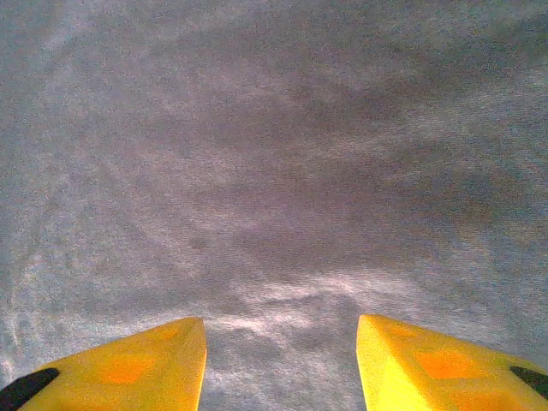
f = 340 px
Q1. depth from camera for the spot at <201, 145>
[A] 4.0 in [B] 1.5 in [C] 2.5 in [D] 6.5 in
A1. [D] 6.5 in

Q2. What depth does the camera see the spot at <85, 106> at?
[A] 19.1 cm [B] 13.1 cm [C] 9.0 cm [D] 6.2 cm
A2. [A] 19.1 cm

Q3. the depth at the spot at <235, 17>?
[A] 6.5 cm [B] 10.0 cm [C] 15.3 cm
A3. [C] 15.3 cm

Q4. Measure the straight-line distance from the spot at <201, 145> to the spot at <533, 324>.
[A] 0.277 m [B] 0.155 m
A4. [B] 0.155 m

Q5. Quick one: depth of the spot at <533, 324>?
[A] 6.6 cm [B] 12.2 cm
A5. [B] 12.2 cm

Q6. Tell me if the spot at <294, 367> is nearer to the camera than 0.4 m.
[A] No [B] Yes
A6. [B] Yes

